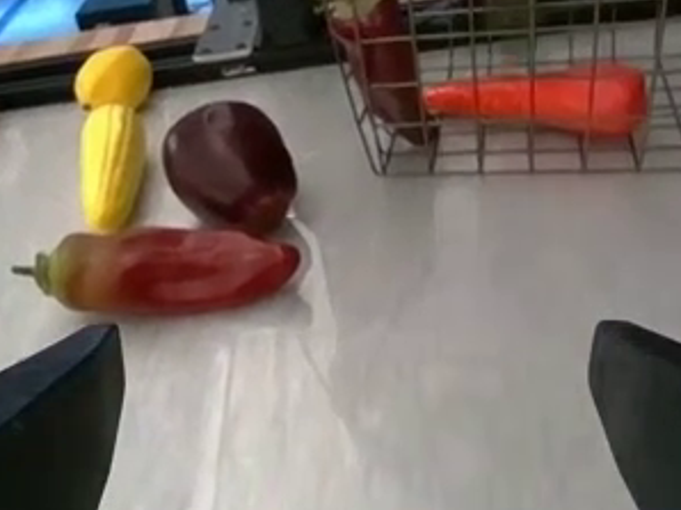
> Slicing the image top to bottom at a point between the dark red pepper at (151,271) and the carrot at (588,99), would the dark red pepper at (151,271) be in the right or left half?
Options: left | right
left
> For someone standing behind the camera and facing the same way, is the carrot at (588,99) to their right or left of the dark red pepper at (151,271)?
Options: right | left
right
